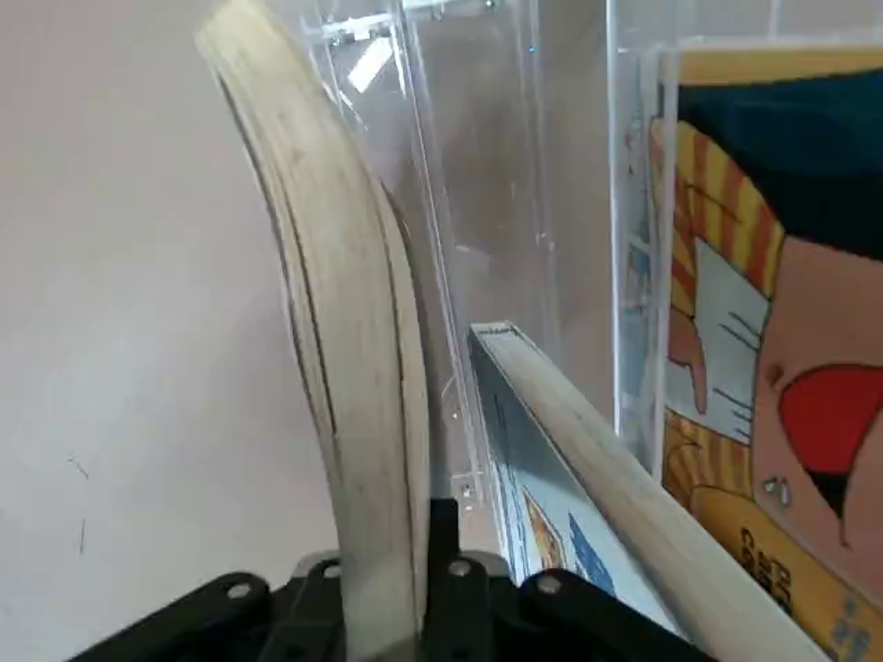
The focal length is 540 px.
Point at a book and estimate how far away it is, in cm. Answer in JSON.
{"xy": [338, 237], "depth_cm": 9.2}
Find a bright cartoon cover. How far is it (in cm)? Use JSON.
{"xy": [774, 435], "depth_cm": 10.8}
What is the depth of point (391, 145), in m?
0.30
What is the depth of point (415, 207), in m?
0.31
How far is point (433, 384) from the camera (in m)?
0.36
